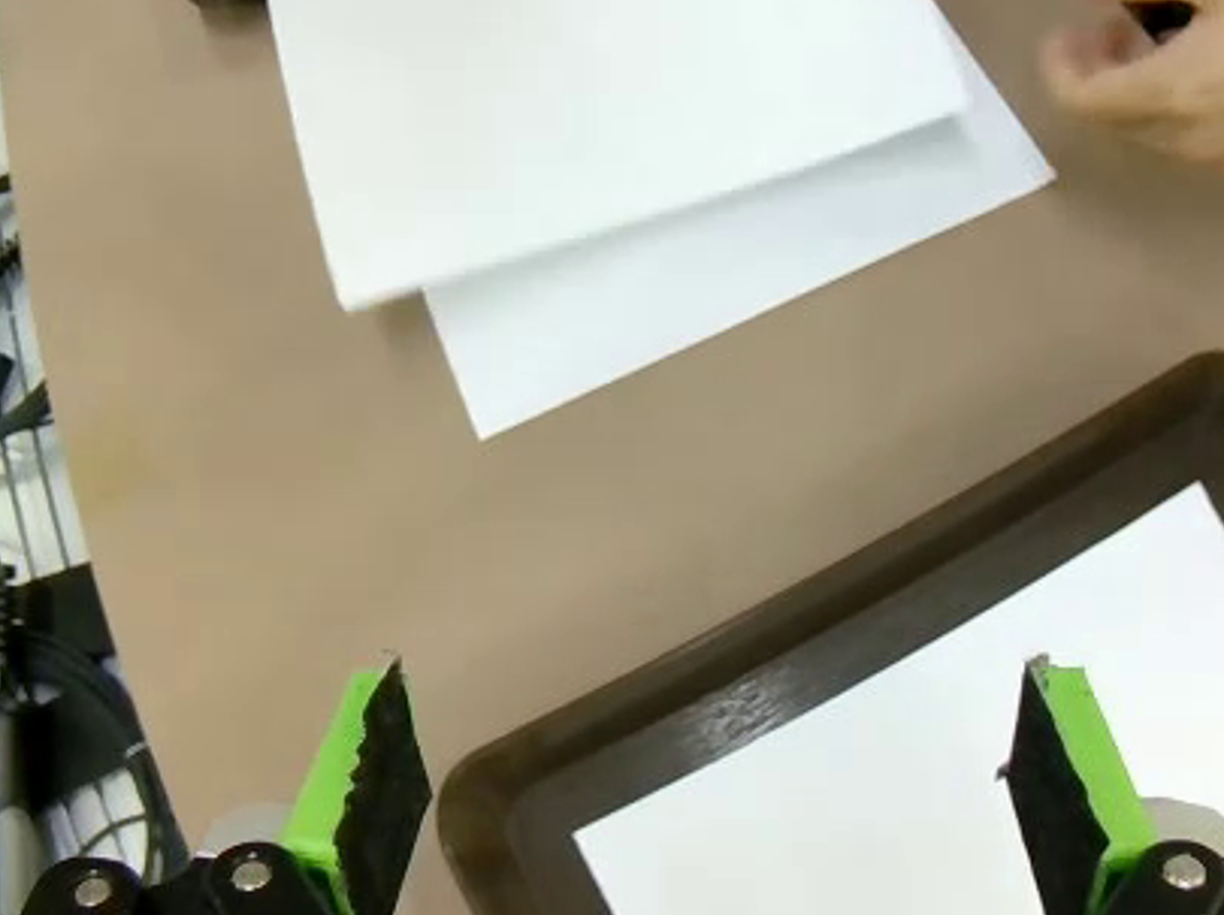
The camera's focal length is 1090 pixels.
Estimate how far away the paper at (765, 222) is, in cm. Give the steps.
Real span ≈ 29.5 cm
Edges: (456, 376), (1005, 103)
Span in the image = √((1005 − 456)² + (376 − 103)²) = 613 px
Distance = focal length × real span ÷ span in the image = 1090 × 29.5 ÷ 613 = 52.5 cm
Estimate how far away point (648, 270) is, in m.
0.498
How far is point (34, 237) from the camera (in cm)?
54.0
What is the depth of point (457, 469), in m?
0.472
